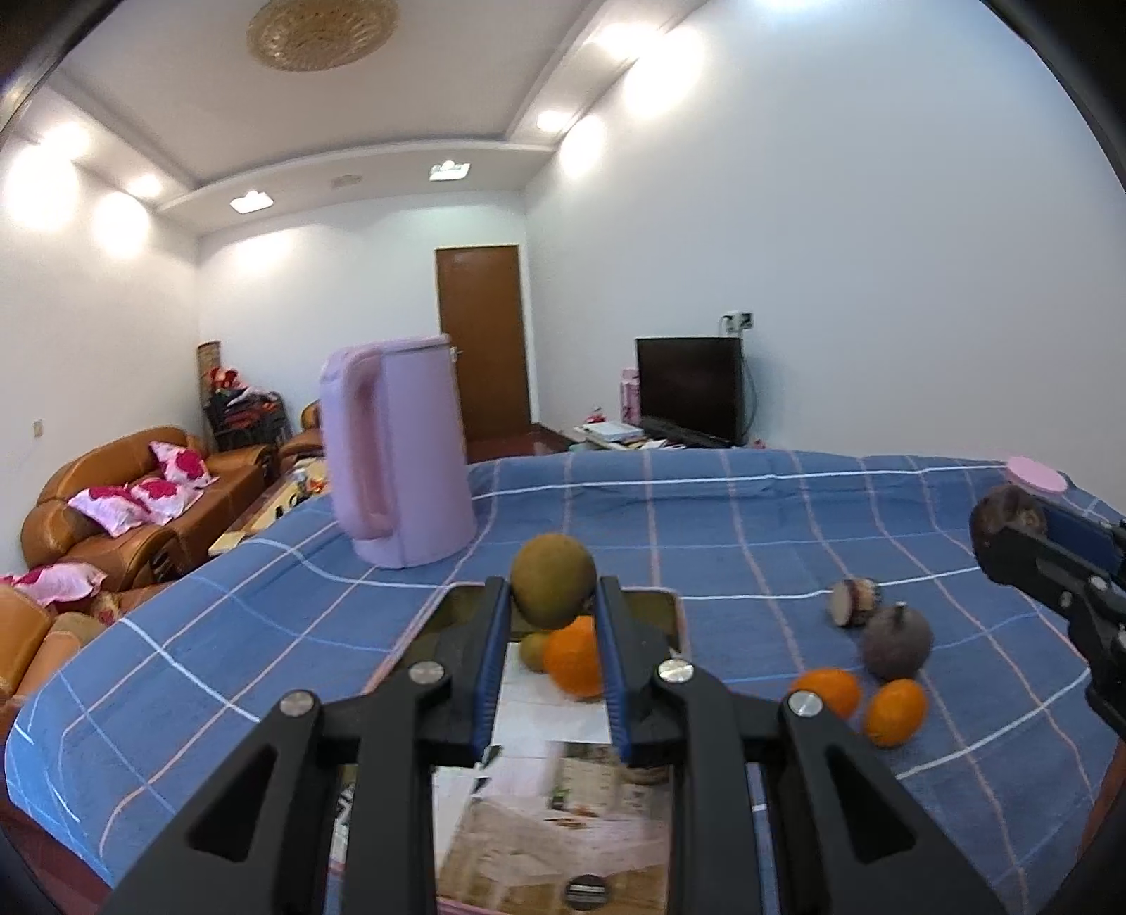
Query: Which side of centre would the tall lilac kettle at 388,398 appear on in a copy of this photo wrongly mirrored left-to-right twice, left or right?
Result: left
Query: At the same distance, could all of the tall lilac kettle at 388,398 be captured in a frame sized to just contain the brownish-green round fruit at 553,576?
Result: no
